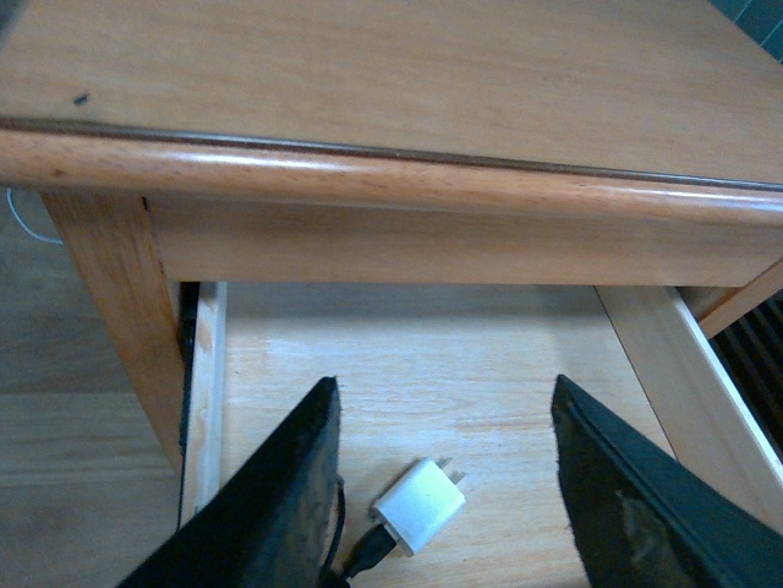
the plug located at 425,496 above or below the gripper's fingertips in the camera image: Below.
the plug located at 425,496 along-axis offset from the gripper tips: 12 centimetres.
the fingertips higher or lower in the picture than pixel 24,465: Higher.
